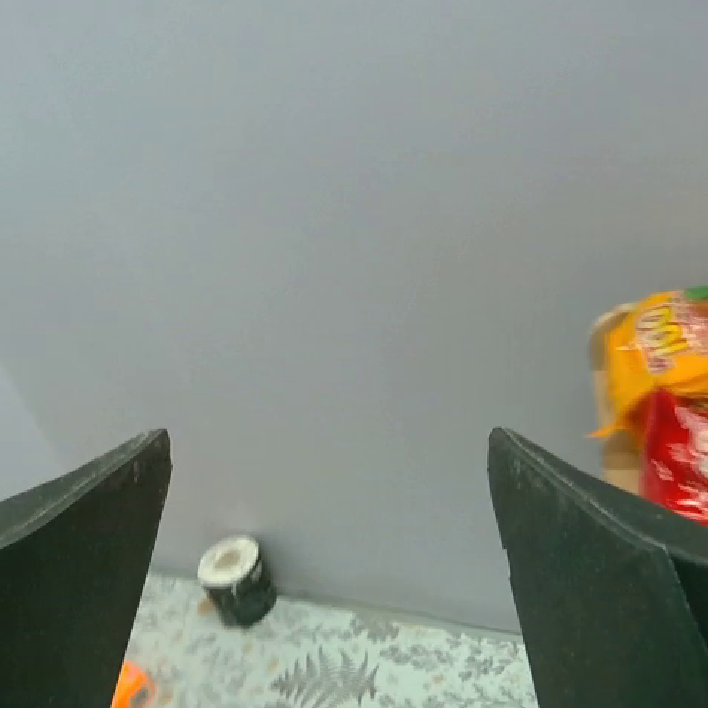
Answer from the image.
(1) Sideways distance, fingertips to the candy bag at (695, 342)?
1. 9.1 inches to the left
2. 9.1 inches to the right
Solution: 2
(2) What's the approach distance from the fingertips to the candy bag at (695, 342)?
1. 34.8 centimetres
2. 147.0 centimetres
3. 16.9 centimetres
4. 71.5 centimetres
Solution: 3
